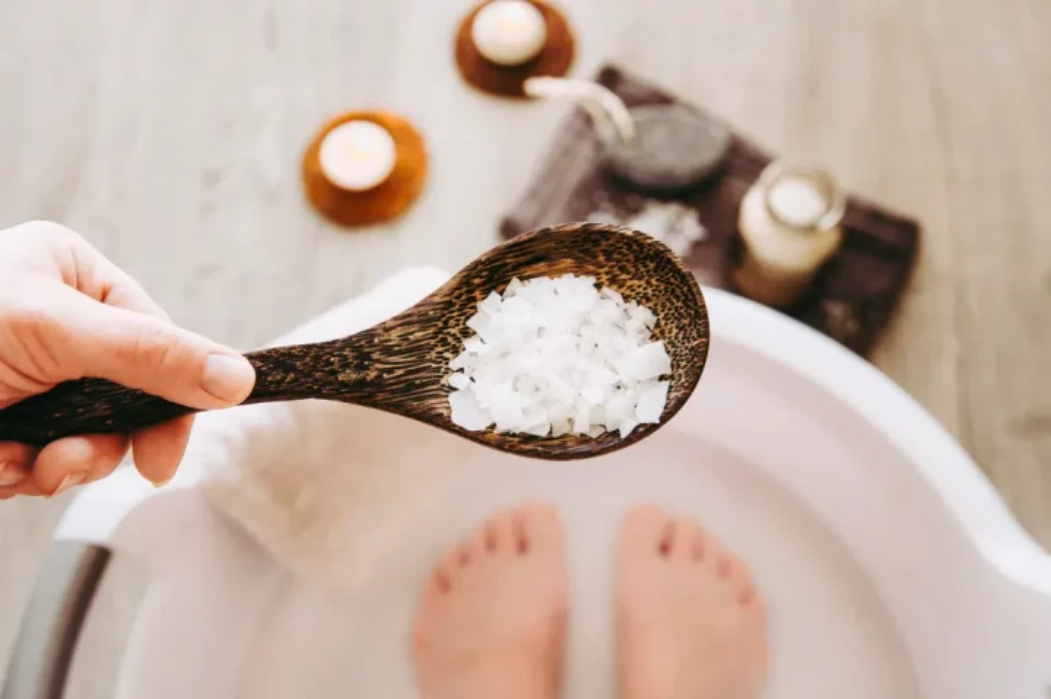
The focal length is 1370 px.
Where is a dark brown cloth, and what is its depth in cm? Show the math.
Position in the image: (714, 224)
Opposite edges: (545, 159), (901, 288)
Span in pixels = sqrt((901 - 545)**2 + (288 - 159)**2) = 379 px
Physical span ~ 24.6 cm
Depth = focal length * physical span / span in pixels = 1370 * 24.6 / 379 = 88.9 cm
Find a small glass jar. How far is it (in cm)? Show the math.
Position in the image: (787, 231)
Opposite edges: (762, 302), (810, 165)
Span in pixels = sqrt((810 - 762)**2 + (302 - 165)**2) = 145 px
Physical span ~ 8.8 cm
Depth = focal length * physical span / span in pixels = 1370 * 8.8 / 145 = 83.1 cm
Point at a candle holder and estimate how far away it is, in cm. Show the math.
Position in the image: (374, 196)
Opposite edges: (310, 202), (425, 148)
Span in pixels = sqrt((425 - 310)**2 + (202 - 148)**2) = 127 px
Physical span ~ 8.7 cm
Depth = focal length * physical span / span in pixels = 1370 * 8.7 / 127 = 93.9 cm
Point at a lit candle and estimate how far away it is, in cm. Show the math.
Position in the image: (358, 155)
Opposite edges: (321, 161), (396, 149)
Span in pixels = sqrt((396 - 321)**2 + (161 - 149)**2) = 76 px
Physical span ~ 5.0 cm
Depth = focal length * physical span / span in pixels = 1370 * 5.0 / 76 = 90.1 cm
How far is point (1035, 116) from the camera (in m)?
0.945
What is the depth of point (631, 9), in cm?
97.8
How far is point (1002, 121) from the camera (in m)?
0.944
